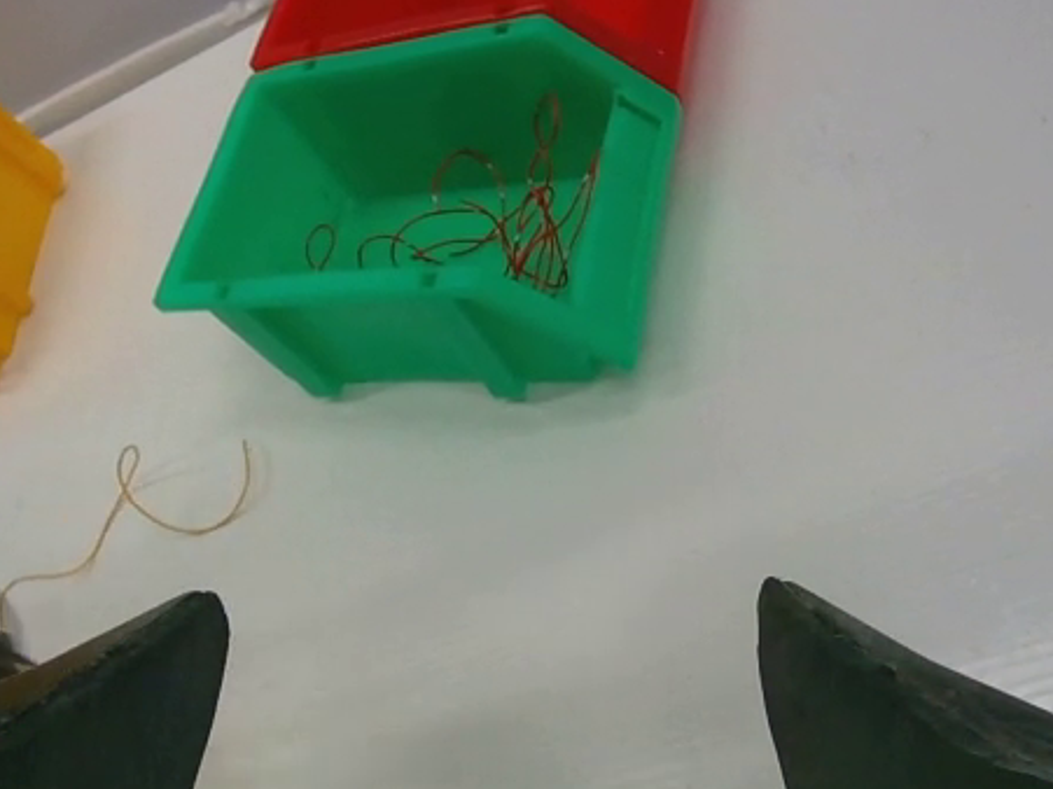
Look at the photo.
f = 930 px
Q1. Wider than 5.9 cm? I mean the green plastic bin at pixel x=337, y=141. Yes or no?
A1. yes

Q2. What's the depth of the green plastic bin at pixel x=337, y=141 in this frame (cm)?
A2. 40.7

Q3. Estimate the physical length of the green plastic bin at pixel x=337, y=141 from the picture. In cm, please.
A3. 18.4

